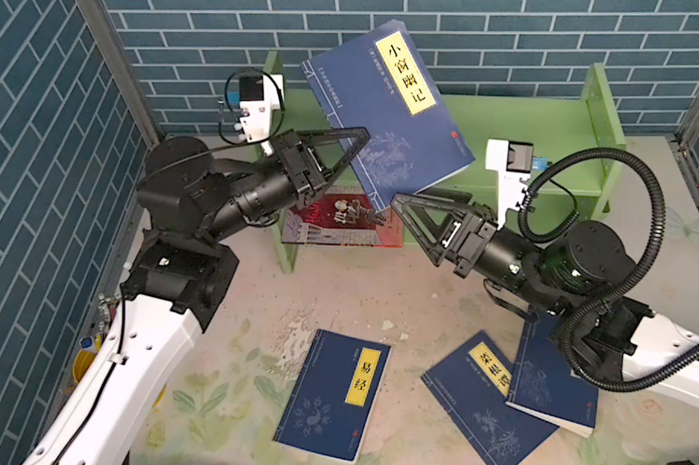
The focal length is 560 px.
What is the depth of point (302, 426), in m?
0.839
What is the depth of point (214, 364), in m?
0.917
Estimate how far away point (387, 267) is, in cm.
103.3
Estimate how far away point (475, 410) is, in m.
0.854
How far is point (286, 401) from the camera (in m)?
0.871
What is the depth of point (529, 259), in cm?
56.7
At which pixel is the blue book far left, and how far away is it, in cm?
(333, 395), 86.6 cm
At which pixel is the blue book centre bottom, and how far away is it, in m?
(471, 383), 0.886 m
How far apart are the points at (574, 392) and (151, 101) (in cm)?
101.5
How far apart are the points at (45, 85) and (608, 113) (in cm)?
87.8
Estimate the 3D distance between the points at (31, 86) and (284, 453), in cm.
67.9
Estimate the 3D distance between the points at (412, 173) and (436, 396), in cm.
43.1
